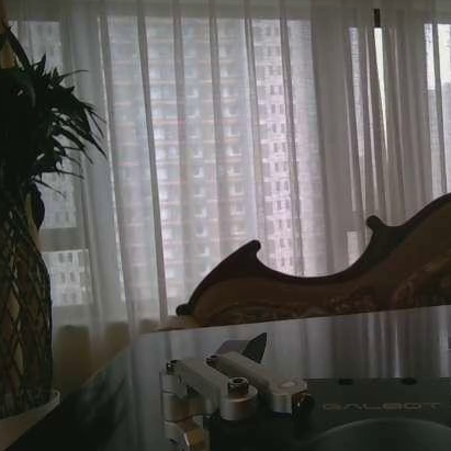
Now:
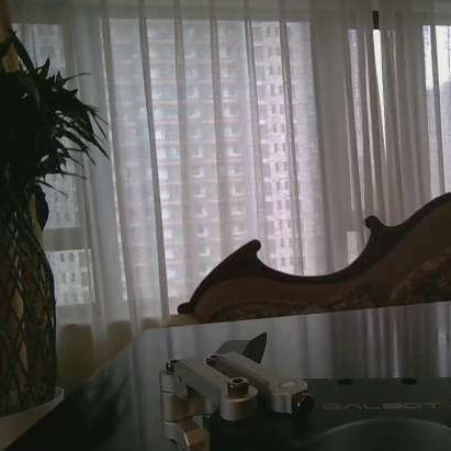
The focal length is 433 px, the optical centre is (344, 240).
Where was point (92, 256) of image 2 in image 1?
[90, 256]
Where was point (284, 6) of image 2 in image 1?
[285, 4]
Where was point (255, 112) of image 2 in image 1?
[255, 112]
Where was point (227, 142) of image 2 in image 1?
[227, 141]
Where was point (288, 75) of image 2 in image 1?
[288, 74]
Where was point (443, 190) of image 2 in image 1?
[445, 190]
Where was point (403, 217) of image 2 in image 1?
[404, 218]
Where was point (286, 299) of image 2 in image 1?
[286, 300]
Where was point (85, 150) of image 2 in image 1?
[82, 149]
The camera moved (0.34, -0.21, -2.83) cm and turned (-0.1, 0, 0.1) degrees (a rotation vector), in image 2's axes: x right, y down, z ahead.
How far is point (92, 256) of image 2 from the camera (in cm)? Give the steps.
In image 1: (90, 256)
Lens distortion: small
Corrected for the turn = (90, 256) rotated by (0.1, 0, -0.1) degrees = (90, 256)
Shift in x = 90 − 92 = -2 px, too small to triangulate
Estimated depth ≈ 236.7 cm
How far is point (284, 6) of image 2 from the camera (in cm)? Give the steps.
In image 1: (285, 4)
Lens distortion: small
Corrected for the turn = (285, 4) rotated by (0.1, 0, -0.1) degrees = (285, 3)
Shift in y = 3 − 6 = -3 px, too small to triangulate
Estimated depth ≈ 248.2 cm
